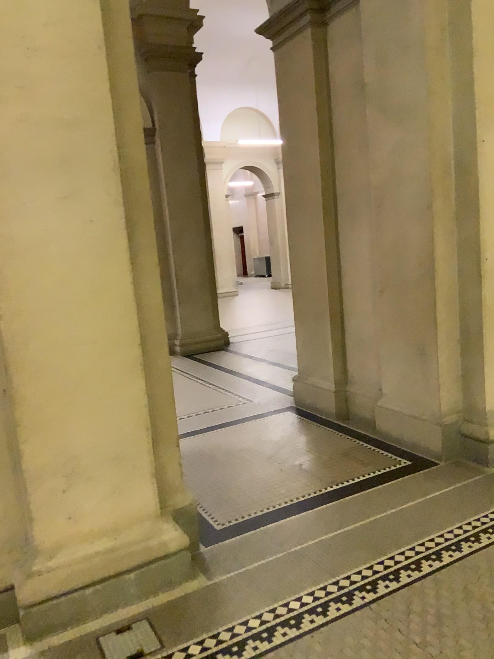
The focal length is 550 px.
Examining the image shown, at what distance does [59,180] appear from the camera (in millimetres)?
2117

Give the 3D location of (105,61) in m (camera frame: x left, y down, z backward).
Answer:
(0.57, -1.06, -2.23)

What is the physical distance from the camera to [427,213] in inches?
132

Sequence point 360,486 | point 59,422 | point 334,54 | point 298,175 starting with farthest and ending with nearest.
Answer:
point 298,175
point 334,54
point 360,486
point 59,422

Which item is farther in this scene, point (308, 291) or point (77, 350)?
point (308, 291)

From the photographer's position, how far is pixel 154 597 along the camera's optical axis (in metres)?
2.30

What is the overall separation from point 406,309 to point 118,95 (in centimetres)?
221

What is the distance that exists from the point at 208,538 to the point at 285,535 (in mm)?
386

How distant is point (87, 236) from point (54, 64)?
2.15 feet

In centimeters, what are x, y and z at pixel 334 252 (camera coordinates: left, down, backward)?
(-70, -55, -431)

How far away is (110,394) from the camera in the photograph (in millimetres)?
2295

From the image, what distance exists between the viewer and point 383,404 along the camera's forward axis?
394 centimetres

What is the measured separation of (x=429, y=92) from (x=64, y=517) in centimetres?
297

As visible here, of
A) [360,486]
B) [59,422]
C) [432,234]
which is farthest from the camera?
[432,234]

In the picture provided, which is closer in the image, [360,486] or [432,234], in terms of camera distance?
[360,486]

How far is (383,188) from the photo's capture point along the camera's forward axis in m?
3.63

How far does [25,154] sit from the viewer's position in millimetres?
2059

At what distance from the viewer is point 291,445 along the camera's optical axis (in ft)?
12.8

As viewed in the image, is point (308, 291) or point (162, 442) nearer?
point (162, 442)

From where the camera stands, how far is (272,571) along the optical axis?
2.41 m

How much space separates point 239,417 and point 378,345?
135 cm

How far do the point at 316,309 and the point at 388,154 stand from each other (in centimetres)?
136

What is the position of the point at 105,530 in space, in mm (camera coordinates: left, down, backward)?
(594, 879, -2309)
